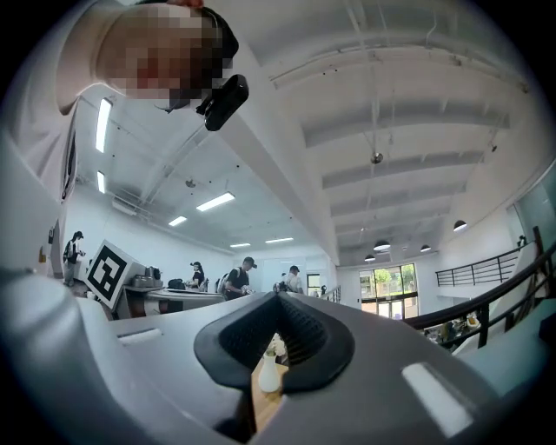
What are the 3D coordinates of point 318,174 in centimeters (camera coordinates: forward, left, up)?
(294.0, -96.5, 121.4)

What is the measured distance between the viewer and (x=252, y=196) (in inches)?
151.14

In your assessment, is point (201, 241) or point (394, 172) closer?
point (394, 172)

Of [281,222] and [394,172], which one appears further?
[281,222]

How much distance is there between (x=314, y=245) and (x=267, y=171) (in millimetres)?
5058

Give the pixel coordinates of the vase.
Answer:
[268,375]

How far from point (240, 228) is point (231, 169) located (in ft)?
11.454

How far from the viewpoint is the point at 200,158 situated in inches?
97.37

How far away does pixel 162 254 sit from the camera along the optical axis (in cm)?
429.5

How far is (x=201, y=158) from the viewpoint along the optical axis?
2473 mm

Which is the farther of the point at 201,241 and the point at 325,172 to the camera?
the point at 201,241

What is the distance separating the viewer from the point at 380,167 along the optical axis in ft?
8.170

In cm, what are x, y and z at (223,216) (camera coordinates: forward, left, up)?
(500.0, 214.6, 33.5)

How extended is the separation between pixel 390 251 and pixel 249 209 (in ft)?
20.241

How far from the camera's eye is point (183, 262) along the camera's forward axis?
4964mm

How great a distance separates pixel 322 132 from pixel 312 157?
600 mm

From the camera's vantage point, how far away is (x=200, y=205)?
2875 millimetres

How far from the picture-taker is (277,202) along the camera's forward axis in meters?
4.096
